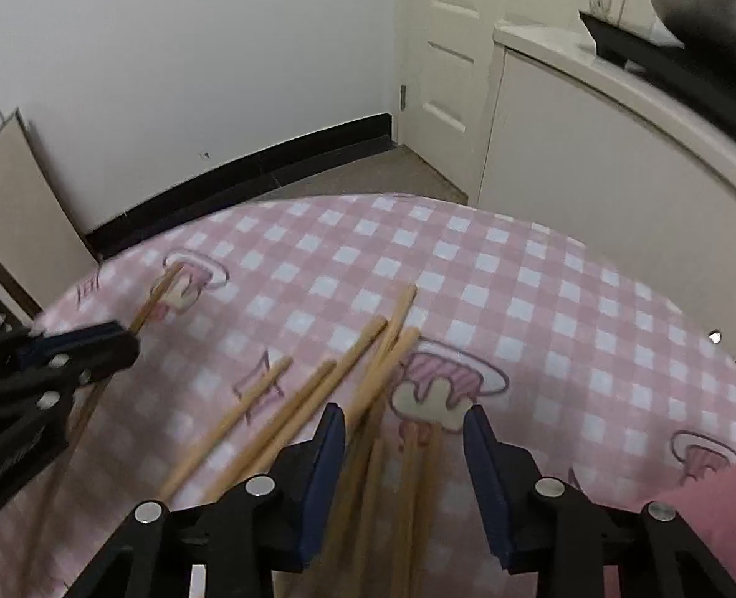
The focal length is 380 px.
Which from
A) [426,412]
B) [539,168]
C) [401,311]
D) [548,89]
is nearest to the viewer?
[426,412]

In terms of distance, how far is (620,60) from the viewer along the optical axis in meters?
0.277

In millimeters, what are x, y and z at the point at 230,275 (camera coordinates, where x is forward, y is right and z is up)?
(204, -76, 13)

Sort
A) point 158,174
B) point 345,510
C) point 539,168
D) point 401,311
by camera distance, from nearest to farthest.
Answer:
point 345,510, point 401,311, point 539,168, point 158,174

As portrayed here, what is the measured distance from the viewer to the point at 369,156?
5.039 feet

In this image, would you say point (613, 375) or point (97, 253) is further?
point (97, 253)

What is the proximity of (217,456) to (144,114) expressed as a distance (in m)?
1.366

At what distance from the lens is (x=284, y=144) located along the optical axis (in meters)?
1.422

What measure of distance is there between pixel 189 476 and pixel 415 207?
0.191 metres

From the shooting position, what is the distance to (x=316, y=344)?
175 mm

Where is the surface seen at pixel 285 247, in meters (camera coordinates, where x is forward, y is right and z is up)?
(0.214, -0.047, 0.029)

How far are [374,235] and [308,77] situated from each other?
1.340 m

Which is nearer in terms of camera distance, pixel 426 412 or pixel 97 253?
pixel 426 412

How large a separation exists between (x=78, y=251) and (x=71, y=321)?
1.232 m

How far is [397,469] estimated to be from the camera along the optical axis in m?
0.137

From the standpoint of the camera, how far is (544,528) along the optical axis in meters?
0.061

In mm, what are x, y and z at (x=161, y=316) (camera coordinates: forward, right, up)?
(190, -114, -8)

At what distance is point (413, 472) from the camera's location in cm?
13.6

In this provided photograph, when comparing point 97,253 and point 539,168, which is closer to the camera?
point 539,168

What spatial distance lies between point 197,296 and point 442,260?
0.134 m

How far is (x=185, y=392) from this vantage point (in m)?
0.161

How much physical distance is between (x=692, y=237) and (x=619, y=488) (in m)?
0.243

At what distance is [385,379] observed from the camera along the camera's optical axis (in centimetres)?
16.1
